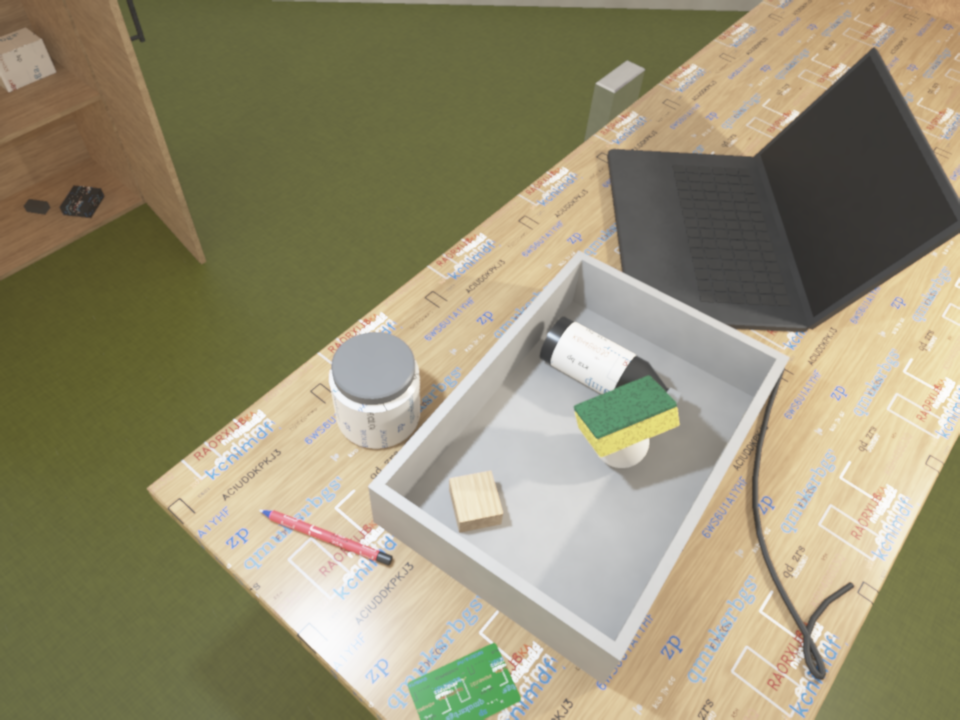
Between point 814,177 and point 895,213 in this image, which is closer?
point 895,213

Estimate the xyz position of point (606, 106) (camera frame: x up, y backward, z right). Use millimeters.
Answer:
(701, -2060, 350)

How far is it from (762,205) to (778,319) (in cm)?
20.9

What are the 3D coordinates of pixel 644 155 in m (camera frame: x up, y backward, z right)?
(0.298, -1.086, 0.240)

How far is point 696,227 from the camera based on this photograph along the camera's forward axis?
998 mm

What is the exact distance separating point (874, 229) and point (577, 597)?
21.59 inches

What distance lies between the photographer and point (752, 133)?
115.2cm

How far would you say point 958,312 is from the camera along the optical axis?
0.946 meters

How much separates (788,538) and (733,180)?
1.766 ft

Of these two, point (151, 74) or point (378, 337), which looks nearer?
point (378, 337)

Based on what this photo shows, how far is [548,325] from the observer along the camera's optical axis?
881 millimetres

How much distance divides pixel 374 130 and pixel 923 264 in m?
1.596

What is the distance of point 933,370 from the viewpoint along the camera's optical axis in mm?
887

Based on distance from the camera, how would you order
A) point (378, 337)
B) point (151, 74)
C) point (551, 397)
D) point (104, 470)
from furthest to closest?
point (151, 74) → point (104, 470) → point (551, 397) → point (378, 337)

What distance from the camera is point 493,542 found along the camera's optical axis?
72.5 centimetres

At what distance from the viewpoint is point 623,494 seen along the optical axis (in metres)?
0.763

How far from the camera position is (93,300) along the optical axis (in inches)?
68.93
